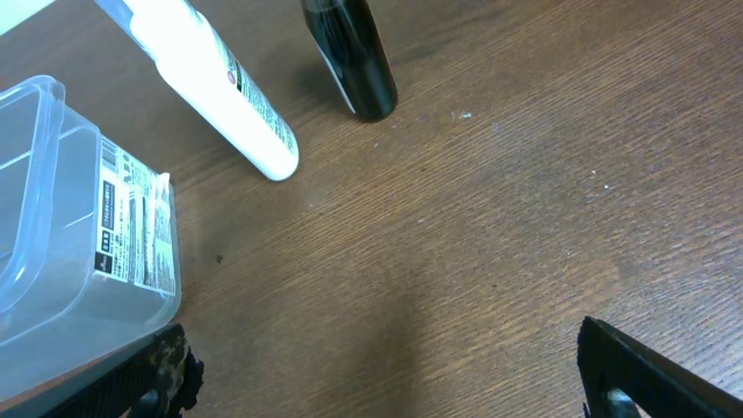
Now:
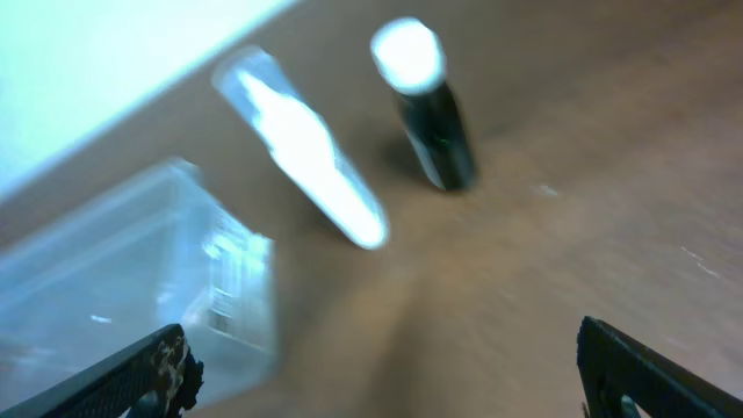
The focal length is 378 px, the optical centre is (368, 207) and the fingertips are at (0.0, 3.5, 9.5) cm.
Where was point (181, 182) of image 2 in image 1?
[41, 99]
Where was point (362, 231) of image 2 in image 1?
[270, 160]
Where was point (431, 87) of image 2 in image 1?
out of view
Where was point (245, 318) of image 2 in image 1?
[141, 260]
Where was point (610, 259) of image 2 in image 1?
[524, 182]
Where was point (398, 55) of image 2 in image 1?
out of view
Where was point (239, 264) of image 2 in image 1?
[127, 199]
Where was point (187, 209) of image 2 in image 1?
[57, 134]
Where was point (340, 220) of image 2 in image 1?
[243, 146]
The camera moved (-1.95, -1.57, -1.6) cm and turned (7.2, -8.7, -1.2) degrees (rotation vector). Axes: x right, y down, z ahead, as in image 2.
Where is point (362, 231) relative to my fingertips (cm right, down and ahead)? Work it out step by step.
Match in image 1: (270, 160)
Lens distortion: small
With the camera's turn undone = (270, 160) rotated by (-7.2, 8.7, 1.2) degrees = (330, 207)
Parallax in x = 330 − 362 = -32 px
Pixels from centre = 330 − 368 = -38 px
Depth = (focal length × move right − pixels from centre × move ahead) / parallax = (378 × (-1.95) − (-38) × (-1.6)) / (-32) = (-737.1 − 60.8) / (-32) = -797.9 / (-32) = 24.9 cm
Right of the camera = (x − centre x) × depth / focal length = (362 − 368) × 24.9 / 378 = -0.4 cm
Down from the camera = (y − centre y) × depth / focal length = (231 − 207) × 24.9 / 378 = 1.6 cm
From the fingertips = (right, down, depth) − fingertips = (-0.4, 1.6, 24.9) − (0.0, 3.5, 9.5) = (-0.4, -1.9, 15.4) cm
Would the fingertips close on that exact spot? no
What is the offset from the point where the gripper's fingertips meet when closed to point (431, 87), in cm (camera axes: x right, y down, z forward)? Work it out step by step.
Match in image 1: out of view, so can't triangulate
Depth by eye ≈ 19.6 cm
Right of the camera = (x − centre x) × depth / focal length = (431 − 368) × 19.6 / 378 = 3.3 cm
Down from the camera = (y − centre y) × depth / focal length = (87 − 207) × 19.6 / 378 = -6.2 cm
From the fingertips = (right, down, depth) − fingertips = (3.3, -6.2, 19.6) − (0.0, 3.5, 9.5) = (3.3, -9.7, 10.1) cm
Would the fingertips close on that exact spot? no
